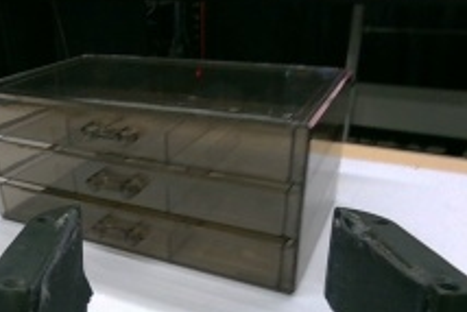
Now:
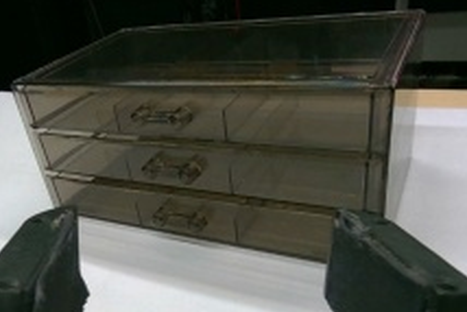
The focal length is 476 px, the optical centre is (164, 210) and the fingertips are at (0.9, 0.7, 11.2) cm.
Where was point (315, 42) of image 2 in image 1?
[254, 84]
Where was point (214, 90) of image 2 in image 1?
[161, 115]
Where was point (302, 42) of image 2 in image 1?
[243, 83]
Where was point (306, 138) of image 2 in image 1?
[237, 165]
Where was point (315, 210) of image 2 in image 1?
[242, 233]
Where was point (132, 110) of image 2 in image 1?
[83, 124]
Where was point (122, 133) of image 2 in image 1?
[72, 146]
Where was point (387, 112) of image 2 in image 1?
[305, 147]
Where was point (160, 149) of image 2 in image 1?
[106, 164]
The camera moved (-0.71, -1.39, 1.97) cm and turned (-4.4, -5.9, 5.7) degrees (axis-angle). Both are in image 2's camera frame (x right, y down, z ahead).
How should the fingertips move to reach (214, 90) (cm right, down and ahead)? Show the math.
Match in image 1: (161, 115)
Lens distortion: small
With the camera's turn undone = (161, 115) rotated by (4.4, 5.9, -5.7) degrees = (199, 74)
Parallax in y = 74 - 90 = -16 px
Pixels from centre = 74 - 210 = -136 px
Depth = (focal length * move down - pixels from centre * move ahead) / parallax = (476 * (-1.39) - (-136) * 1.97) / (-16) = (-661.64 - (-267.92)) / (-16) = -393.72 / (-16) = 24.6 cm
Right of the camera = (x - centre x) * depth / focal length = (214 - 164) * 24.6 / 476 = 2.6 cm
Down from the camera = (y - centre y) * depth / focal length = (90 - 210) * 24.6 / 476 = -6.2 cm
From the fingertips = (right, down, depth) - fingertips = (2.6, -6.2, 24.6) - (0.9, 0.7, 11.2) = (1.7, -6.9, 13.4) cm
Between the fingers? no
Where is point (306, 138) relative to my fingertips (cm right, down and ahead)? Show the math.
Match in image 1: (237, 165)
Lens distortion: small
With the camera's turn undone = (237, 165) rotated by (4.4, 5.9, -5.7) degrees = (282, 117)
Parallax in x = 282 - 306 = -24 px
Pixels from centre = 282 - 164 = 118 px
Depth = (focal length * move right - pixels from centre * move ahead) / parallax = (476 * (-0.71) - 118 * 1.97) / (-24) = (-337.96 - 232.46) / (-24) = -570.42 / (-24) = 23.8 cm
Right of the camera = (x - centre x) * depth / focal length = (306 - 164) * 23.8 / 476 = 7.1 cm
Down from the camera = (y - centre y) * depth / focal length = (138 - 210) * 23.8 / 476 = -3.6 cm
From the fingertips = (right, down, depth) - fingertips = (7.1, -3.6, 23.8) - (0.9, 0.7, 11.2) = (6.2, -4.3, 12.6) cm
Between the fingers? no
